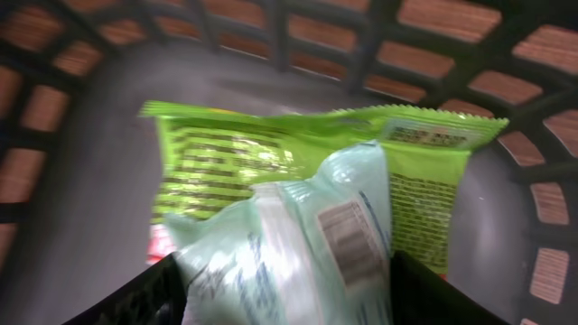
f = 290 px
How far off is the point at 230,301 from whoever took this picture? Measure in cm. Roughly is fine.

8 cm

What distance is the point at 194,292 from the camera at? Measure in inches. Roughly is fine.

3 in

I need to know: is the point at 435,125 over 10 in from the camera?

No

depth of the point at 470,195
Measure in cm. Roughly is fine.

13 cm

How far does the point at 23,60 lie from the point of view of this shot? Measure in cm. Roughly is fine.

12 cm

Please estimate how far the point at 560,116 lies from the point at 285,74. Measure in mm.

102 mm

